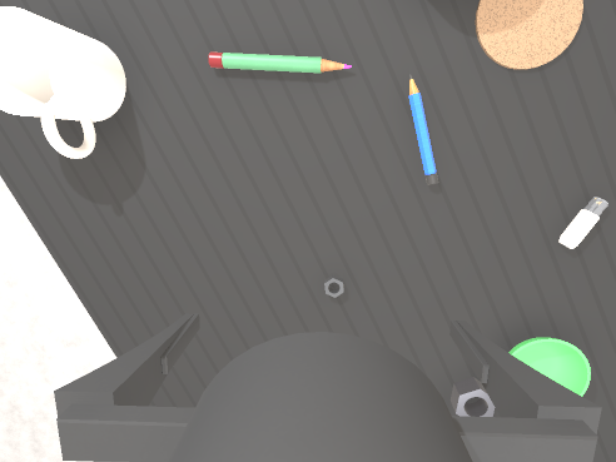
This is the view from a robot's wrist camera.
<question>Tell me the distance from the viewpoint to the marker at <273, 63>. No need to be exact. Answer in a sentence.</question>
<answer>The marker at <273, 63> sits about 323 mm away.</answer>
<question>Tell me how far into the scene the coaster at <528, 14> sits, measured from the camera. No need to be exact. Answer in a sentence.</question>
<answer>I'd estimate 300 mm.</answer>
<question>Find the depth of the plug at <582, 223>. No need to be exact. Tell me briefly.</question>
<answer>Roughly 330 mm from the viewpoint.</answer>
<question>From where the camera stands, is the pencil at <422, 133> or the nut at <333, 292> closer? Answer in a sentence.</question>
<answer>The closer one is the pencil.</answer>
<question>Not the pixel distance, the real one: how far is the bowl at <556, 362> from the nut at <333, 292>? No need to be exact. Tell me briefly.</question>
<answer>Close to 248 mm.</answer>
